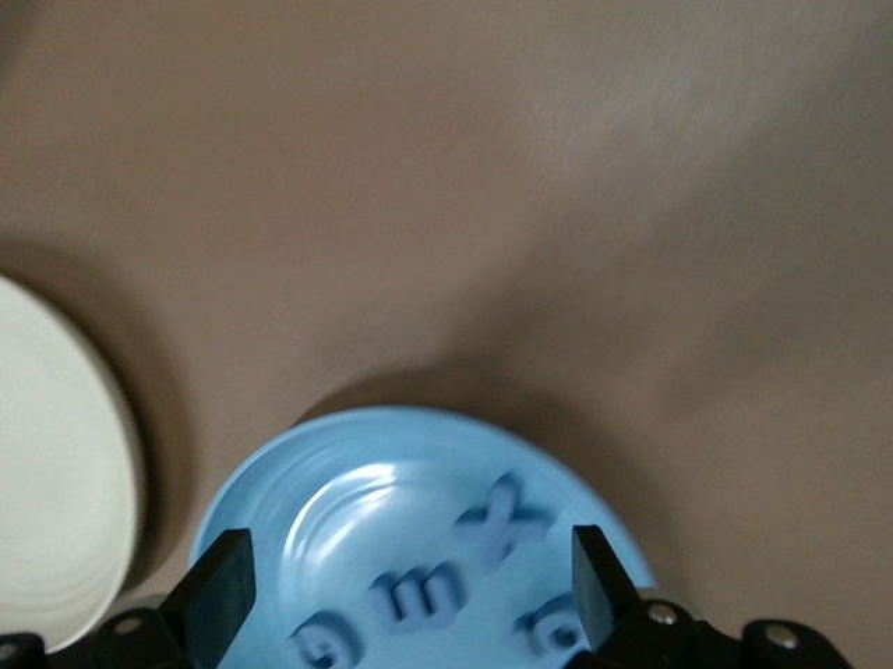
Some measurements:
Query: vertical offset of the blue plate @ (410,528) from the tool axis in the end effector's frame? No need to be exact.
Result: down: 3 cm
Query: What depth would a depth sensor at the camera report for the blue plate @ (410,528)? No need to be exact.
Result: ~23 cm
